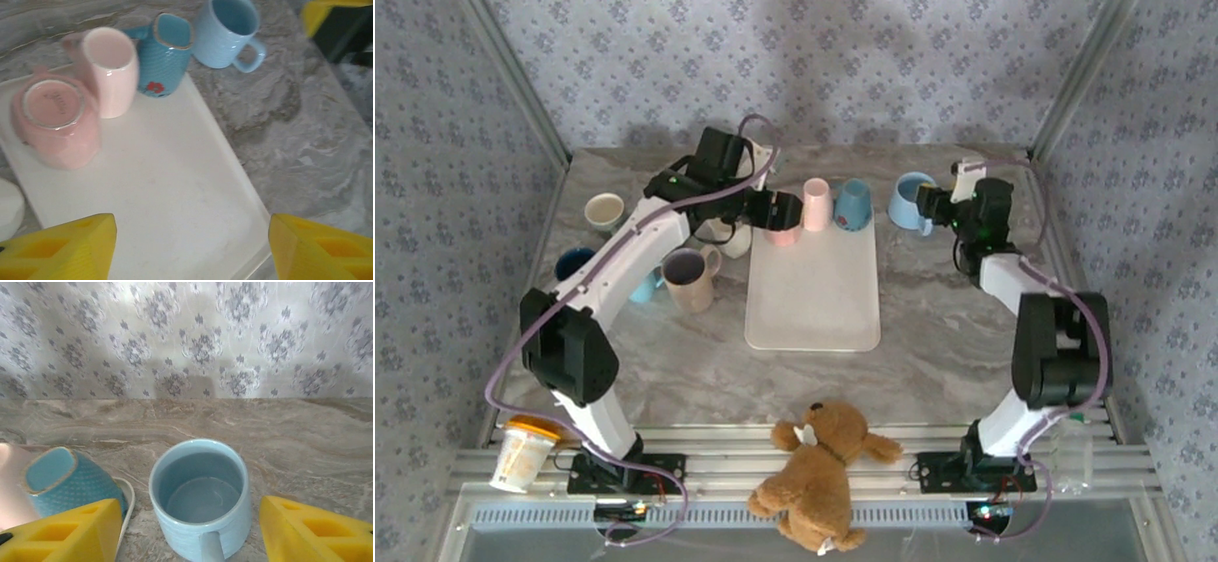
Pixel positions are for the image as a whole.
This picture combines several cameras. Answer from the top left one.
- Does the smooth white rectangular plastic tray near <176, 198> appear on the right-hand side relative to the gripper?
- No
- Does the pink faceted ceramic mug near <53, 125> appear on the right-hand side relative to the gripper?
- No
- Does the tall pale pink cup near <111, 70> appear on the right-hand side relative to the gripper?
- No
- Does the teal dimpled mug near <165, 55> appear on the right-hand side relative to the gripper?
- No
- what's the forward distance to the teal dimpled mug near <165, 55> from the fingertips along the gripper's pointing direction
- 22.3 centimetres
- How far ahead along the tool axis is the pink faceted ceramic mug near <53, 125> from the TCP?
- 10.7 centimetres
